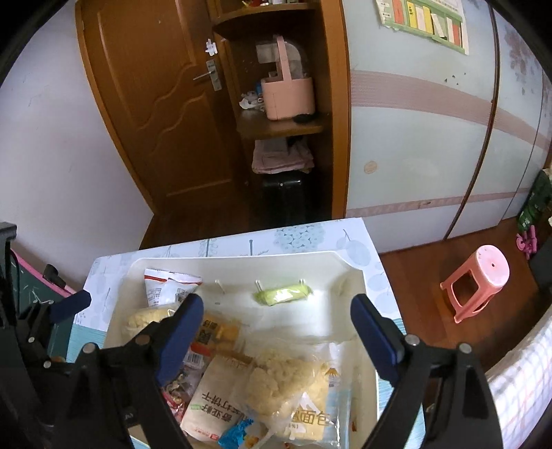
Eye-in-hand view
The 3D distance between point (287, 155) and point (285, 257) comes to 800 millimeters.
The 3D distance between point (386, 194) and point (444, 168) comes to 311 millimeters.
The 3D distance between point (363, 246) and point (445, 303) comes to 916 millimeters.
The distance between the lens and point (287, 155) is 925 millimeters.
Relative to point (363, 246), point (253, 203) is further back by 1100 millimeters.
